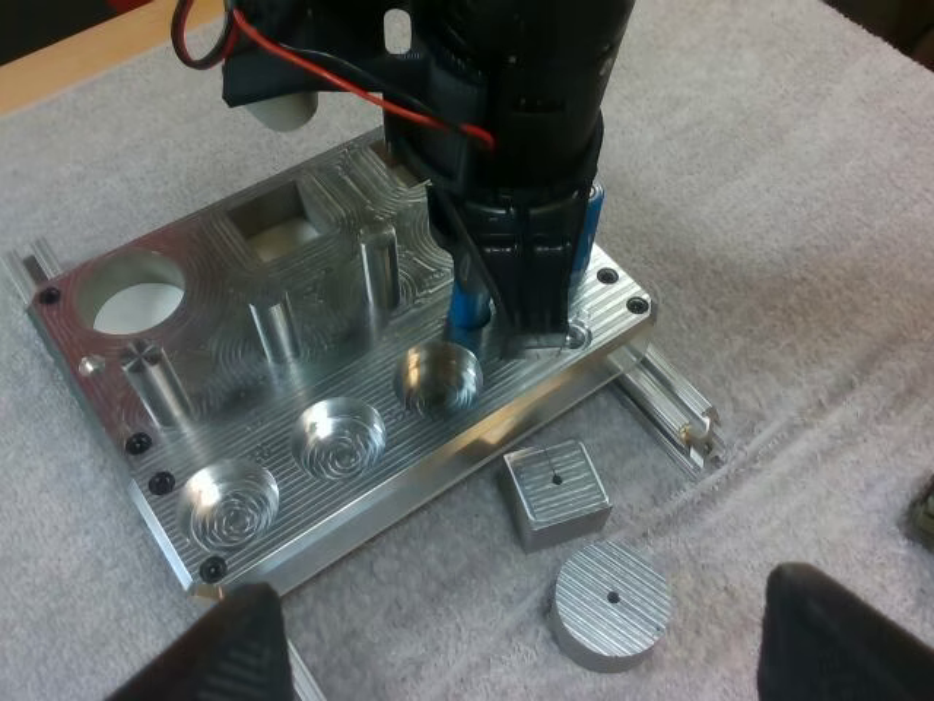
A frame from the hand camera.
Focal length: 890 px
- the empty pockets width (real): 4.0 centimeters.
- the empty pockets distance to camera: 38.5 centimeters.
